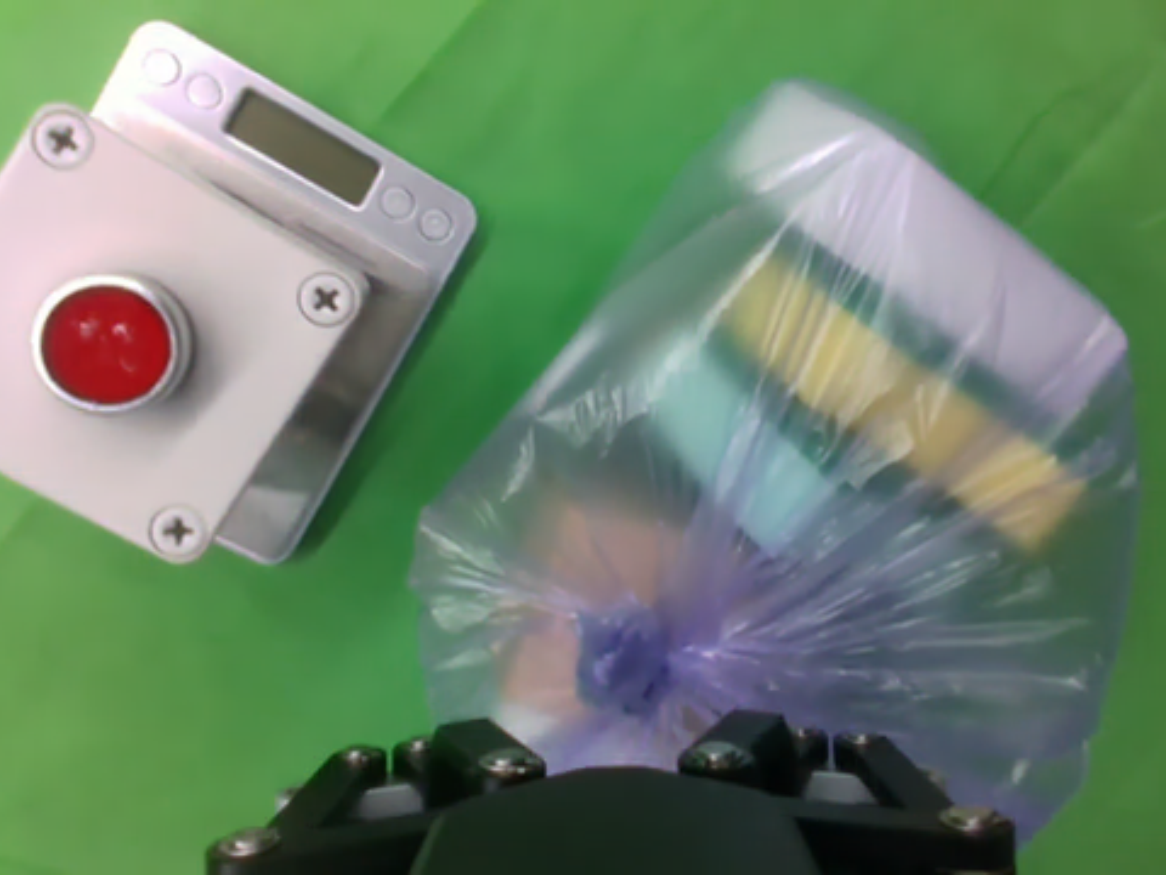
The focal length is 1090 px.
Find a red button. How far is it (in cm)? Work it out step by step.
Location: (108, 339)
Opposite edges: (106, 285), (106, 404)
Size in the image = 404 - 285 = 119 px
True size ≈ 2.4 cm
Distance from the camera = focal length · true size / size in the image = 1090 · 2.4 / 119 = 22.0 cm
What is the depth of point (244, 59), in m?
0.32
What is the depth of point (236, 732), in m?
0.35
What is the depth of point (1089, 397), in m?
0.29
